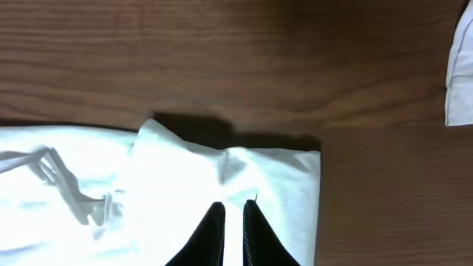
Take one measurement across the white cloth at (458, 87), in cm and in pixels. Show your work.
Physical size ≈ 9.1 cm
Edge pixels: (458, 23), (458, 125)
Size in the image = 125 - 23 = 102 px
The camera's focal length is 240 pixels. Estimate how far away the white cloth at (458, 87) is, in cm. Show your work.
Depth = focal length * physical size / size in the image = 240 * 9.1 / 102 = 21.4 cm
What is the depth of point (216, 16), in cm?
21.3
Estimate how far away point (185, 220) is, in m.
0.233
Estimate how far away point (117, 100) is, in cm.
22.7
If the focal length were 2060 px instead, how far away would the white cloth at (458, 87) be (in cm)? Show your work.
Depth = focal length * physical size / size in the image = 2060 * 9.1 / 102 = 183.8 cm
